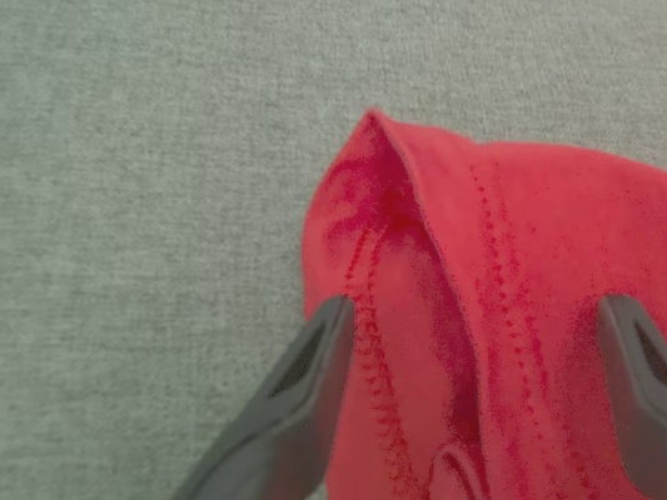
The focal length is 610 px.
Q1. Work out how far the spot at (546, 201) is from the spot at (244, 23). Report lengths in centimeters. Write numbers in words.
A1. Nine centimetres

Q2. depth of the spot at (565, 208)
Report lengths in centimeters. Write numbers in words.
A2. Eleven centimetres

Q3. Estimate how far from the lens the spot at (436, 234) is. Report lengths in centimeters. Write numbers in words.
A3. Ten centimetres

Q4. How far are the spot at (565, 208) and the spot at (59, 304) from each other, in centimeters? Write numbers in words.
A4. Nine centimetres

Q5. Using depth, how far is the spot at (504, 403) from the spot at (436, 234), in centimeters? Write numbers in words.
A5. Three centimetres

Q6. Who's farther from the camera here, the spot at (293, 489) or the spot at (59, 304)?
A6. The spot at (59, 304)

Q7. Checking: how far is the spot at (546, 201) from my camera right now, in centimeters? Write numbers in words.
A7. Eleven centimetres

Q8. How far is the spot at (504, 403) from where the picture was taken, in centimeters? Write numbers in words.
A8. Ten centimetres

